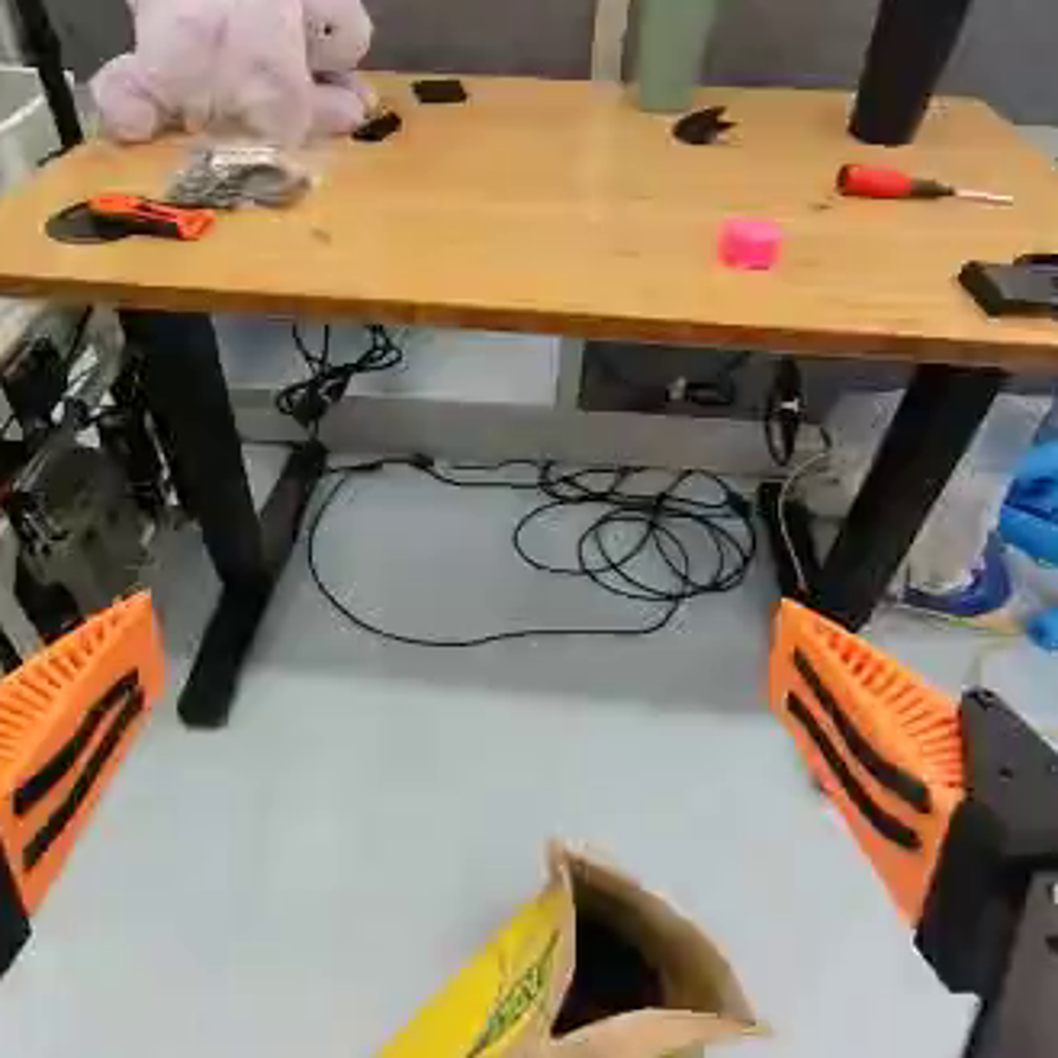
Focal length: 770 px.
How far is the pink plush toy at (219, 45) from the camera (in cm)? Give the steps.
True size ≈ 24.4 cm
Edges: (136, 45), (368, 45)
Size in the image = 368 − 136 = 232 px
Depth = focal length × true size ÷ size in the image = 770 × 24.4 ÷ 232 = 81.0 cm
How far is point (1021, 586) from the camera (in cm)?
128.0
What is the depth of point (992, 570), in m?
1.22
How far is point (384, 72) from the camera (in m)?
1.09
